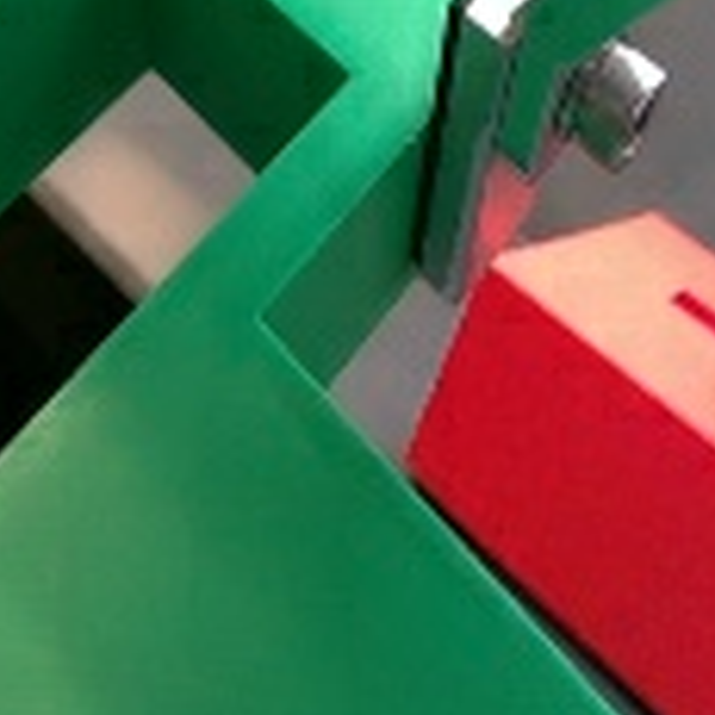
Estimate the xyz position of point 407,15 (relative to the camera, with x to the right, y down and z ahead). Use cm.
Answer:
(0.6, -3.4, 12.7)

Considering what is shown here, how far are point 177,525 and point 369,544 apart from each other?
0.019 meters

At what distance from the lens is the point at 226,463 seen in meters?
0.099

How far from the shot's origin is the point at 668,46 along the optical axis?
0.532 meters

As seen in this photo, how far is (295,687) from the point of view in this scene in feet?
0.299

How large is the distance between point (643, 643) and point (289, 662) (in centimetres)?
17.7

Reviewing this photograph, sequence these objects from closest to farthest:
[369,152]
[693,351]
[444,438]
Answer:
[369,152]
[444,438]
[693,351]

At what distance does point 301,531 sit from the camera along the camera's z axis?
0.320 ft

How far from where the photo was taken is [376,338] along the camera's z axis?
34.4cm

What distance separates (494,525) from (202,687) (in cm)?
18.1

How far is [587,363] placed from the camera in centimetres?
24.9

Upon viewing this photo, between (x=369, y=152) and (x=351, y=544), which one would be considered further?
(x=369, y=152)

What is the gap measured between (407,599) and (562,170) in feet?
1.577

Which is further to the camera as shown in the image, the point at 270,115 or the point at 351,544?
the point at 270,115

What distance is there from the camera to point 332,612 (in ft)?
0.310

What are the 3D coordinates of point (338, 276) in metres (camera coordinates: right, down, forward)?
(-0.003, -0.008, 0.121)

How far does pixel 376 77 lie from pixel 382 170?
11 millimetres

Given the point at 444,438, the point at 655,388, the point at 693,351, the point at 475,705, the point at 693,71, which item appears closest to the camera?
the point at 475,705

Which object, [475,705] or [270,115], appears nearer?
[475,705]

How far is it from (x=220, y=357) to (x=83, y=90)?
60 millimetres

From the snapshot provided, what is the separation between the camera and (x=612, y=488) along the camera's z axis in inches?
9.81

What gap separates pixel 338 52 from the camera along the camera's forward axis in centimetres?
12.4

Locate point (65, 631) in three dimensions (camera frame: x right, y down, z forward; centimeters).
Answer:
(-2.8, 1.9, 9.1)
